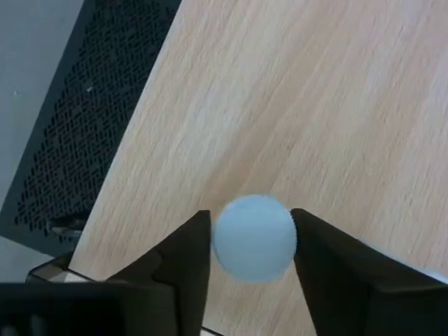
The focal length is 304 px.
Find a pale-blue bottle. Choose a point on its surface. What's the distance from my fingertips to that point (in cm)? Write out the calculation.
Where the fingertips would meet: at (250, 224), depth ≈ 11.0 cm
Pale-blue bottle: at (256, 237), depth ≈ 8.8 cm
Ahead = object depth - fingertip depth = 8.8 - 11.0 = -2.2 cm
Right of the fingertips ≈ 0.0 cm
Down from the fingertips ≈ 0.0 cm
Total distance = √(ahead² + right² + down²) = √((-2.2)² + 0.0² + 0.0²) = 2.2 cm
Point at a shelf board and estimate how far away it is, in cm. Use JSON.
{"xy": [331, 112], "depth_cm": 15.3}
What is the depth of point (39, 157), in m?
0.575
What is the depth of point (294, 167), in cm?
15.3
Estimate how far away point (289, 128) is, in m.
0.153
